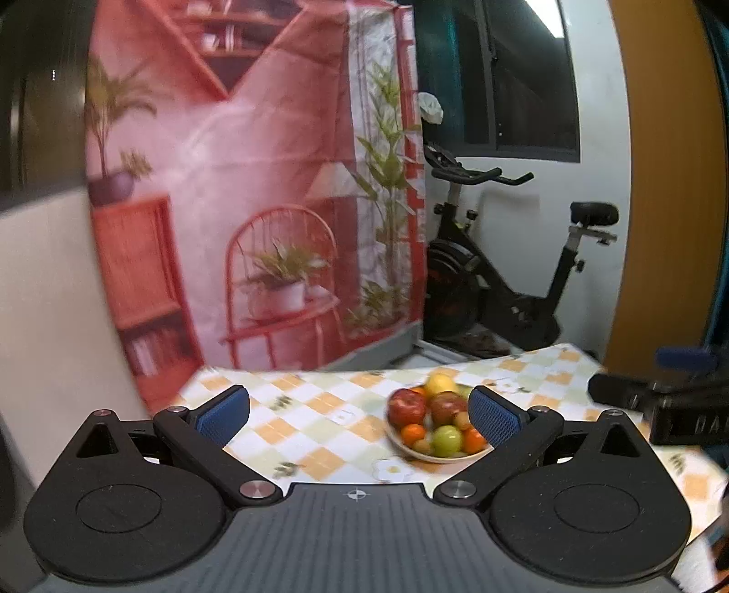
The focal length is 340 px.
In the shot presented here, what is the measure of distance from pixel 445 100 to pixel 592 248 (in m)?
1.210

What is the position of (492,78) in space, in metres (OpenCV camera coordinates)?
(0.722, -1.227, 1.413)

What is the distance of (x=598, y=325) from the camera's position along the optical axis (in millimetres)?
1316

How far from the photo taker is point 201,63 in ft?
2.178

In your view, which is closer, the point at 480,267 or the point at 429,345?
the point at 480,267

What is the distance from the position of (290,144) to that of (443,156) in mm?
811

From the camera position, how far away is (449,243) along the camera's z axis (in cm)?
150.4

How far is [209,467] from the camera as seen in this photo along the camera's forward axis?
6.5cm

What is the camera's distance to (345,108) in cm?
102.8

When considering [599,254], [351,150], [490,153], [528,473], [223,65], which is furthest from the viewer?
[490,153]

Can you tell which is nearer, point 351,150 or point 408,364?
point 351,150

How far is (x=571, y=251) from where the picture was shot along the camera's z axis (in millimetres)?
1105

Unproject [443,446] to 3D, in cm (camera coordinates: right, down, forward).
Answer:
(12.1, 19.4, 44.1)

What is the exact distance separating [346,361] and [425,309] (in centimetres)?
54.7

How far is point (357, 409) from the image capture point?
58.7cm

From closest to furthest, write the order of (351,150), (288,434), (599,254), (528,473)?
(528,473) → (288,434) → (351,150) → (599,254)

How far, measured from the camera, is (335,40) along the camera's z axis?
906 millimetres

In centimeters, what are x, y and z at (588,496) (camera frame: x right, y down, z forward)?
(4.5, 3.7, 4.8)

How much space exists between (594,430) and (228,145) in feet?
3.170

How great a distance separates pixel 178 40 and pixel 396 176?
945mm

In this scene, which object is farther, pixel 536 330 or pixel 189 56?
pixel 536 330

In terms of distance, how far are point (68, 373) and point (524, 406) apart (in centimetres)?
131.3

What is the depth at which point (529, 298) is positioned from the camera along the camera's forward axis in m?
1.222
